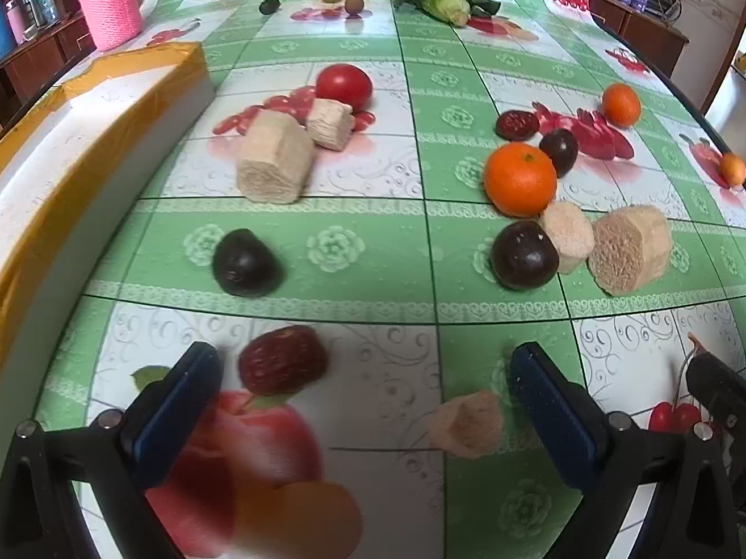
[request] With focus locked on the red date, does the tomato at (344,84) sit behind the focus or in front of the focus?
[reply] behind the focus
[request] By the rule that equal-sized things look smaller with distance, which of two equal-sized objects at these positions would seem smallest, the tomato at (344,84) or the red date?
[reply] the tomato
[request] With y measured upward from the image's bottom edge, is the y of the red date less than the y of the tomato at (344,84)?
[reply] yes
